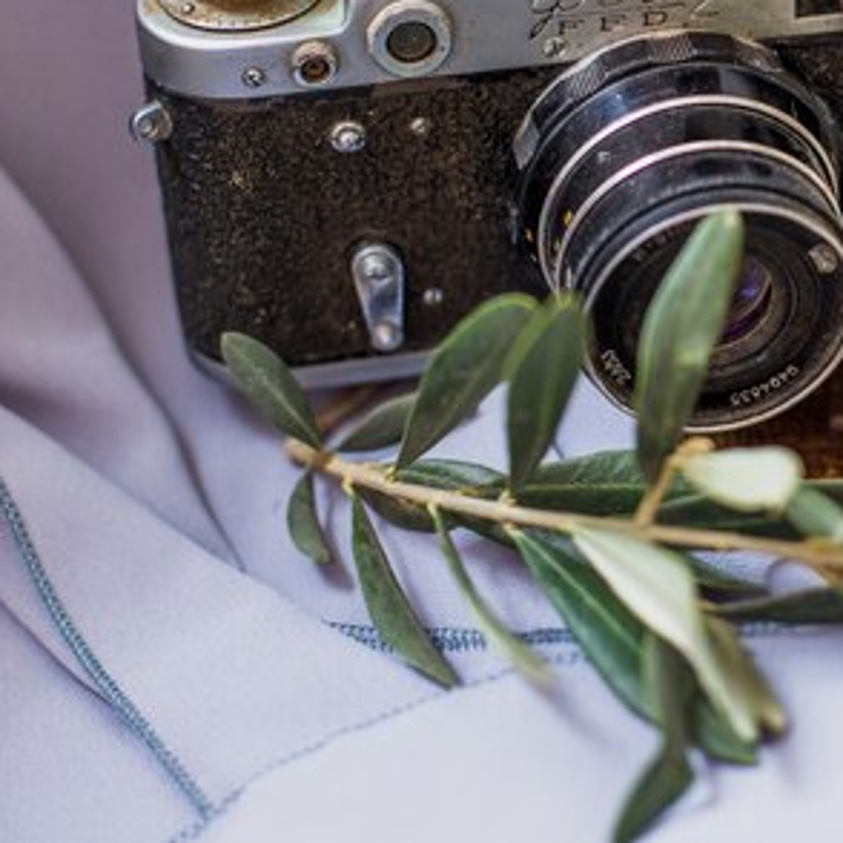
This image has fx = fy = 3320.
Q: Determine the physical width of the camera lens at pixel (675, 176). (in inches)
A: Around 1.9 in across.
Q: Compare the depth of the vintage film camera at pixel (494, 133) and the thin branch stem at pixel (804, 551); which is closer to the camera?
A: Closer: the thin branch stem
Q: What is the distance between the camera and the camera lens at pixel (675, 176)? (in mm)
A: 488 mm or so.
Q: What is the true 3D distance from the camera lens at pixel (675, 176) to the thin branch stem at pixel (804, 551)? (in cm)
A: approx 6.8 cm
